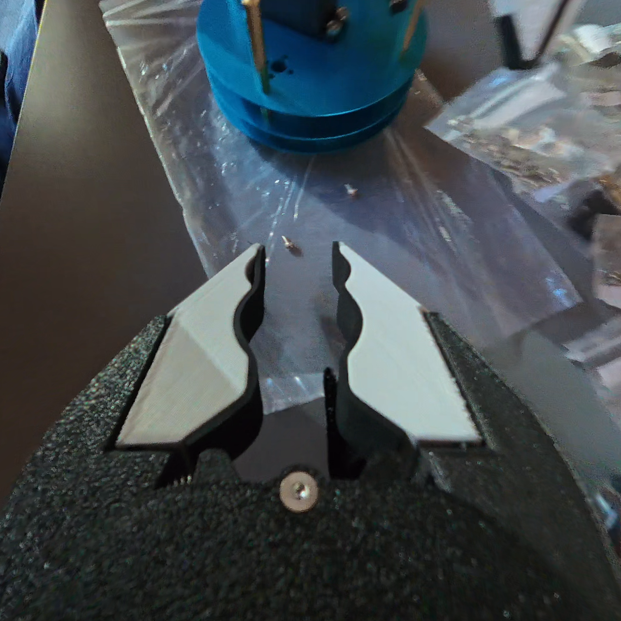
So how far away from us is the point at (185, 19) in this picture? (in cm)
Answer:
20.8 centimeters.
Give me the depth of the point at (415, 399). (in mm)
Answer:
72 millimeters.
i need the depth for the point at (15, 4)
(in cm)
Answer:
112.1 centimeters.
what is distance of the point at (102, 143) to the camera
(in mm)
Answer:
189 millimeters.
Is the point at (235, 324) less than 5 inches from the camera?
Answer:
Yes.
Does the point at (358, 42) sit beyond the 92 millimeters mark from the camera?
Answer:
Yes.
